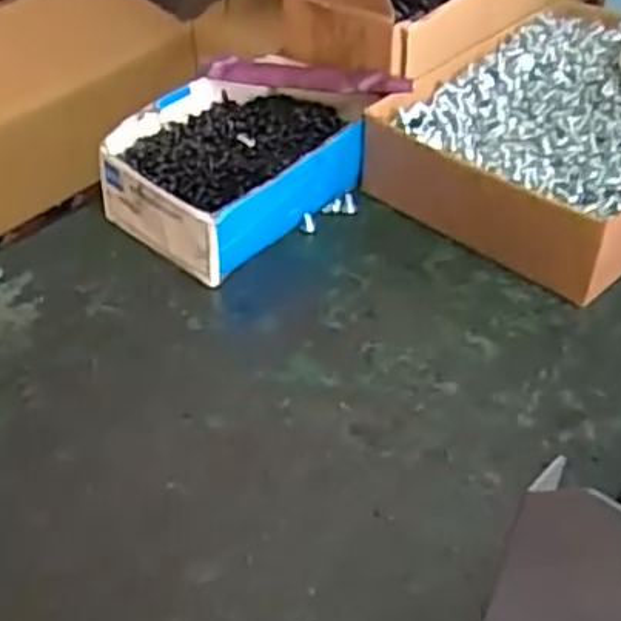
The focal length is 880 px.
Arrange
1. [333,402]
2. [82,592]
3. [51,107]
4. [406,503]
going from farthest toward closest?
[51,107] → [333,402] → [406,503] → [82,592]

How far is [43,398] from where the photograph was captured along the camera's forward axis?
1.412 ft

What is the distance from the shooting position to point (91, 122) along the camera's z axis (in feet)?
3.07

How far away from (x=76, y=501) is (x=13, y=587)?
47 millimetres

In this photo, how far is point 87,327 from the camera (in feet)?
1.53

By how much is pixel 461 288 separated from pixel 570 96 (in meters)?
0.16

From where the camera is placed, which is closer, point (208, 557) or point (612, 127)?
point (208, 557)

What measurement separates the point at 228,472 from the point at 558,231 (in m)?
0.21

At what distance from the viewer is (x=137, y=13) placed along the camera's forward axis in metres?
1.00

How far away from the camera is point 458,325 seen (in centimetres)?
47.2

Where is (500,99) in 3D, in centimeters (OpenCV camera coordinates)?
(11.8, -13.2, 56.2)

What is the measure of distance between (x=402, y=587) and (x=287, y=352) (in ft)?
0.46

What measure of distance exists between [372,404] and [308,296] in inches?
3.23

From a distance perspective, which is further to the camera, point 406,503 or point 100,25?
point 100,25

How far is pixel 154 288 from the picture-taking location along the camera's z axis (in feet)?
1.61

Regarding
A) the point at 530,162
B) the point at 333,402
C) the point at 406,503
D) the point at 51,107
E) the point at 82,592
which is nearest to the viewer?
the point at 82,592

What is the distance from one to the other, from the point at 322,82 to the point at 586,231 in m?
0.19

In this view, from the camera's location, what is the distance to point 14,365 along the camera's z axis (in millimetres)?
444

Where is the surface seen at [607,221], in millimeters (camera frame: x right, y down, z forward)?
(146, -44, 448)

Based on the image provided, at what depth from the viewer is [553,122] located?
55.1 centimetres

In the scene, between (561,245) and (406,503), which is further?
(561,245)

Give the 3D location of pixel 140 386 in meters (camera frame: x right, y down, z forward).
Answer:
(-0.086, 0.038, 0.437)

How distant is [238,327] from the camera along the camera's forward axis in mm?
471
